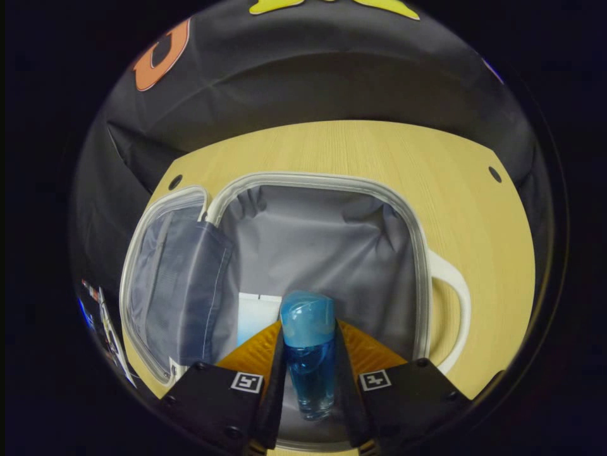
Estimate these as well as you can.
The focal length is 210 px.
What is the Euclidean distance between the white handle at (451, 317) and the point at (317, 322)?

It comes to 172 mm.

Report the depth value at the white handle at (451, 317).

Around 157 mm.

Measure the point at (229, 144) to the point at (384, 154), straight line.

It comes to 364 mm.

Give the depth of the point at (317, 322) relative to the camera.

Close to 112 mm.

